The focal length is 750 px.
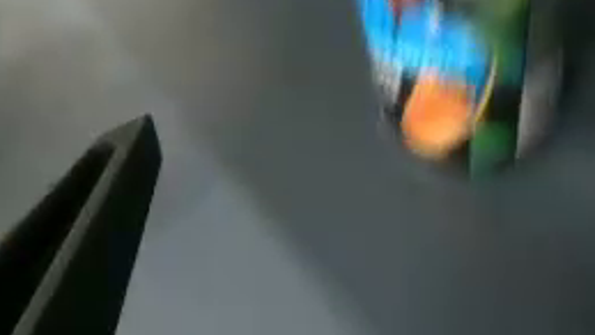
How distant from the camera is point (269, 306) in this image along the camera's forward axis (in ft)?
0.877

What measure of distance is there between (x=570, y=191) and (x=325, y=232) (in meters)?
0.092

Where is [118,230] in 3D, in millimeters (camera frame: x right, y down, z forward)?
(-25, 9, 110)

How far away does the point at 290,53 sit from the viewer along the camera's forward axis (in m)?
0.337

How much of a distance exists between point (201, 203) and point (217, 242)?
2.0cm

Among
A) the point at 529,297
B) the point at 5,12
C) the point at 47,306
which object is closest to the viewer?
the point at 47,306

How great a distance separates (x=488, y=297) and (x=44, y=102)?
0.214m

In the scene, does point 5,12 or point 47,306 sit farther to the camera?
point 5,12

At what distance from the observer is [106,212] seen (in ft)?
0.350

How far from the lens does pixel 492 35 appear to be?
0.221 meters

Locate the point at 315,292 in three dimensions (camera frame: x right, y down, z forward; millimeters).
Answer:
(7, 44, 266)

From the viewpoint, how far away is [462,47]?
227 millimetres

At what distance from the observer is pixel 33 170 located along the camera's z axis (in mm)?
328

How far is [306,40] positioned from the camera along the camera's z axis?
1.112ft

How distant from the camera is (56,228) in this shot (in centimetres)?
10.3

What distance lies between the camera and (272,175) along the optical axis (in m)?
0.303

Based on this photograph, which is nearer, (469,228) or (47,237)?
(47,237)

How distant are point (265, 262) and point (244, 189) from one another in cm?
3.6

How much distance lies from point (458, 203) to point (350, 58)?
0.090m

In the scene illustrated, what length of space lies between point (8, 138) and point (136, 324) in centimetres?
11.5

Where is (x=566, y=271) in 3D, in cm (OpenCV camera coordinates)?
(9.1, 3.6, 24.5)

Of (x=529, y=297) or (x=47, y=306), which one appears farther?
(x=529, y=297)

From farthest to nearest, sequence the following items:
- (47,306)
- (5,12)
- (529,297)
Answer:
(5,12) > (529,297) > (47,306)
